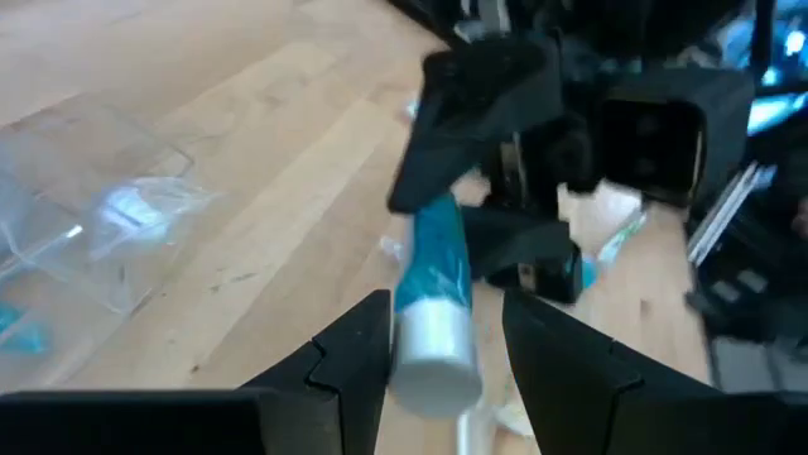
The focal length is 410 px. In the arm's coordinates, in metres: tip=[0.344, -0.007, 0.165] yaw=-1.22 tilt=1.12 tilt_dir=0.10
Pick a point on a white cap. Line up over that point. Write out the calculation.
White cap: at (433, 344)
Going straight down, the gripper lands at: (445, 302)
Error right in the picture ≈ -0.007 m
Error up in the picture ≈ -0.016 m
Picture right, in the arm's axes = (cos(yaw), sin(yaw)) = (cos(-1.22), sin(-1.22)) = (0.344, -0.939)
Picture up, in the arm's axes = (-sin(yaw), cos(yaw)) = (0.939, 0.344)
Move = error right × picture right + error up × picture up = -0.007 × (0.344, -0.939) + (-0.016) × (0.939, 0.344) = (-0.017, 0.001) m
Target = tip + move = (0.344, -0.007) + (-0.017, 0.001) = (0.327, -0.006) m
Distance to move = √((-0.017)² + 0.001²) = 0.017 m
Lined up to begin with (within 0.02 m)? 0.017 < 0.02, so yes
